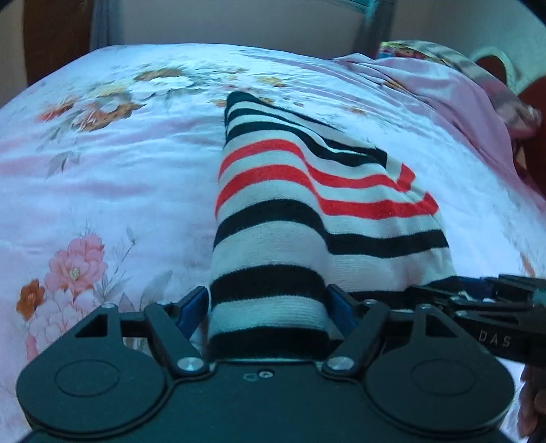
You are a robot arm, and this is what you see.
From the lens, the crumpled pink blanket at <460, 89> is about 53 cm away.
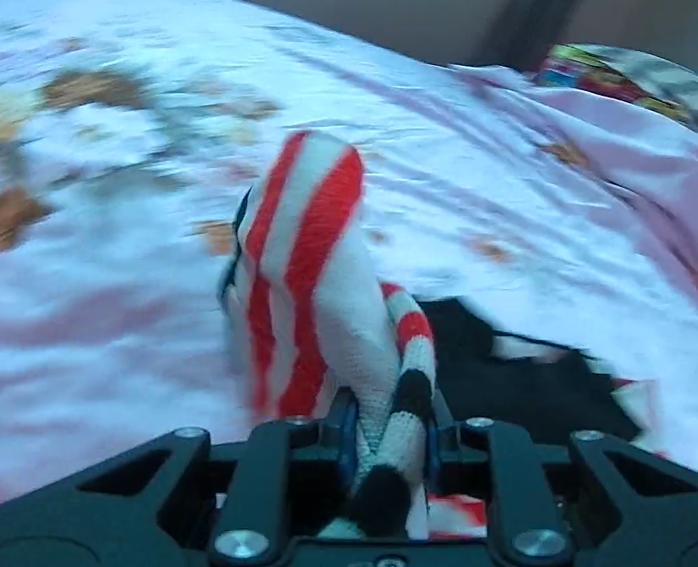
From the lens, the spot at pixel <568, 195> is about 73 cm away.
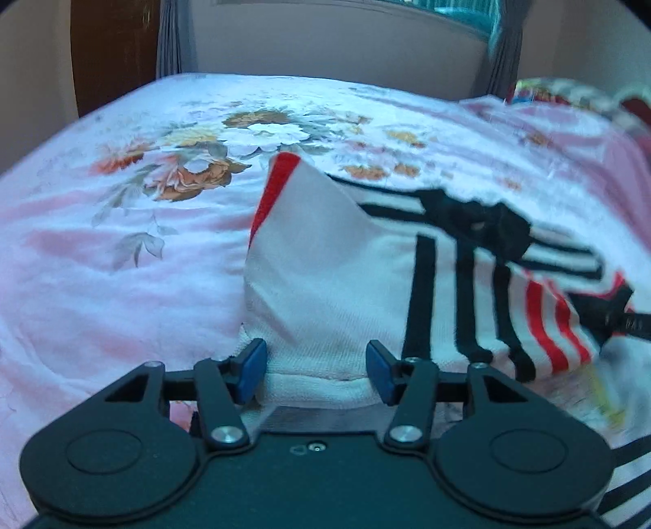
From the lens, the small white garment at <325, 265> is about 21 cm away.
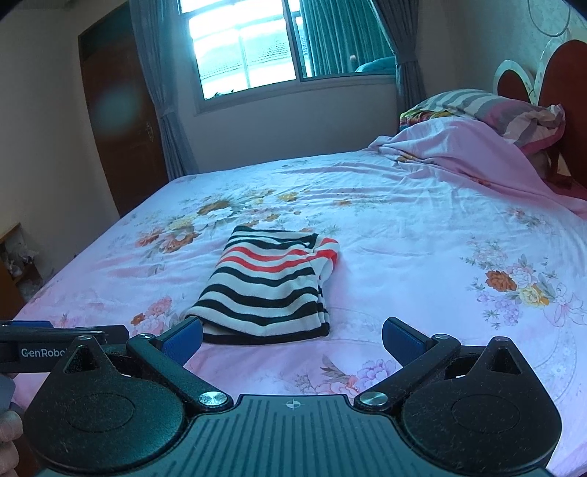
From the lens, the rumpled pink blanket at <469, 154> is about 70 cm away.
